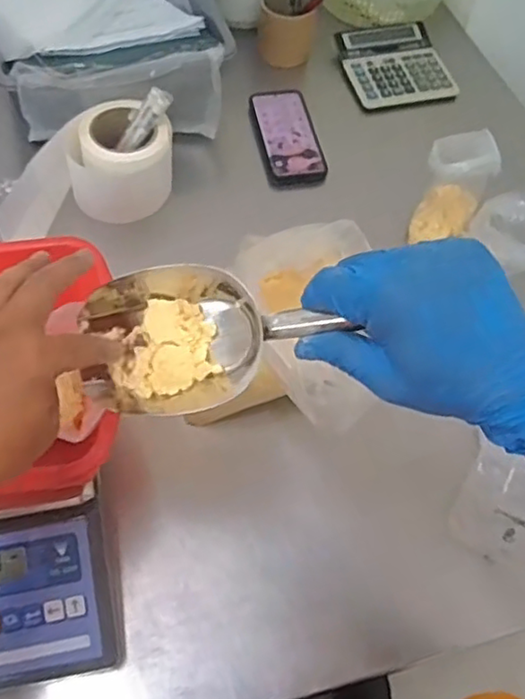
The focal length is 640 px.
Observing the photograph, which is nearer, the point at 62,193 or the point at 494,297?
the point at 494,297

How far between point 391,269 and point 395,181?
2.244 ft

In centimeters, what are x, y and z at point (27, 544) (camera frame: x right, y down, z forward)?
(-19.2, 15.9, 52.1)

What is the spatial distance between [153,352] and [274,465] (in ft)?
0.881

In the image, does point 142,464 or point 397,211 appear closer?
point 142,464

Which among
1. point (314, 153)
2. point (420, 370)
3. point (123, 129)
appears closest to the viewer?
point (420, 370)

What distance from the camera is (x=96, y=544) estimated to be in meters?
0.534

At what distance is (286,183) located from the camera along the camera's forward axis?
863mm

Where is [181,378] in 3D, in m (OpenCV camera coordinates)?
(-0.055, 0.019, 0.431)

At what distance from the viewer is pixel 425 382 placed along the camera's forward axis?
339 millimetres

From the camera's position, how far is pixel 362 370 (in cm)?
36.2

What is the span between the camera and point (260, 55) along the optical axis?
3.252 feet

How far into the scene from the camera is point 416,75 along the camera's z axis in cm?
96.6

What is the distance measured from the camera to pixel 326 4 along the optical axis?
40.48 inches

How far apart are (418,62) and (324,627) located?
813mm

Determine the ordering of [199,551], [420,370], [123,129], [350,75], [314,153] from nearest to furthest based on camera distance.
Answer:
[420,370] → [199,551] → [123,129] → [314,153] → [350,75]

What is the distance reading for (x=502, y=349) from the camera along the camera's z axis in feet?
1.097

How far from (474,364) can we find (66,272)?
25.5 cm

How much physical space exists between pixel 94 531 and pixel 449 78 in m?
0.832

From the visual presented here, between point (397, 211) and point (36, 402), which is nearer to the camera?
point (36, 402)

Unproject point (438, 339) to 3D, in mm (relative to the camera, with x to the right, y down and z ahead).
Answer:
(87, -6, 327)

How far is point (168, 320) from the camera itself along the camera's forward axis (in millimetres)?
434

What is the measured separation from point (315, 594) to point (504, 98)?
30.22 inches
